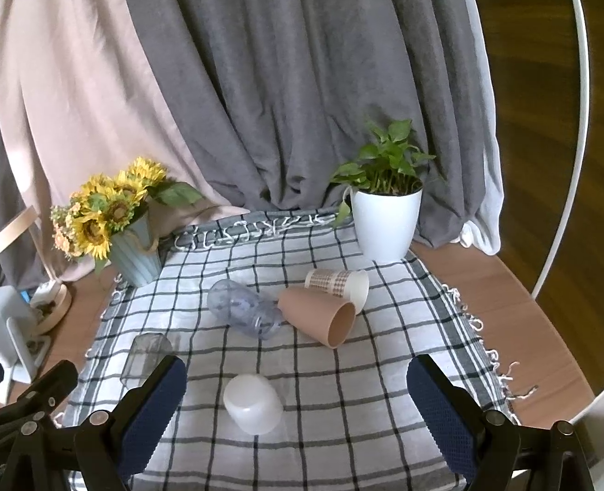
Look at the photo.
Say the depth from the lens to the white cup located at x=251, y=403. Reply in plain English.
Close to 27.8 cm.
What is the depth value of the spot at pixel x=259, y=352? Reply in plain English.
41.1 cm.
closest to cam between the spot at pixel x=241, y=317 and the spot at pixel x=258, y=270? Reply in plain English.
The spot at pixel x=241, y=317 is nearer.
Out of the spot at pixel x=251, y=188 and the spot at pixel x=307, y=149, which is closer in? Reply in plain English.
Going with the spot at pixel x=307, y=149.
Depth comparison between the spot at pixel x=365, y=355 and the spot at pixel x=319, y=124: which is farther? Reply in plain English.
It would be the spot at pixel x=319, y=124.
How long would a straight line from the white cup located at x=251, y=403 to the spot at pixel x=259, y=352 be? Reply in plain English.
They're about 13.4 cm apart.
